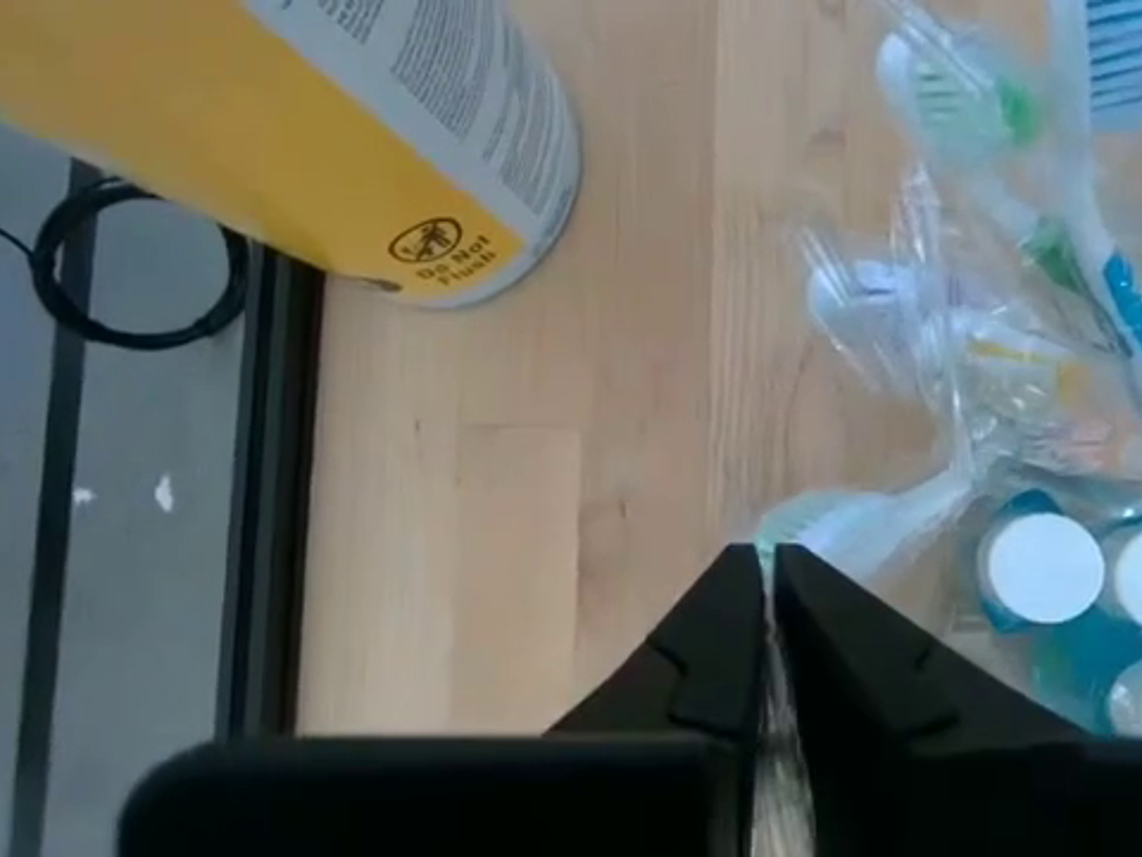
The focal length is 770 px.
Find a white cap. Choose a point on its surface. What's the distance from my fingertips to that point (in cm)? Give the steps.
Where the fingertips would meet: at (760, 570), depth ≈ 11.0 cm
White cap: at (1040, 551), depth ≈ 15.8 cm
Forward = object depth - fingertip depth = 15.8 - 11.0 = 4.8 cm
Right of the fingertips ≈ 6.2 cm
Down from the fingertips ≈ 0.5 cm
Total distance = √(forward² + right² + down²) = √(4.8² + 6.2² + 0.5²) = 7.9 cm
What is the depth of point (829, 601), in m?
0.09
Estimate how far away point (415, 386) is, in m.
0.29
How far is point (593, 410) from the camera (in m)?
0.28
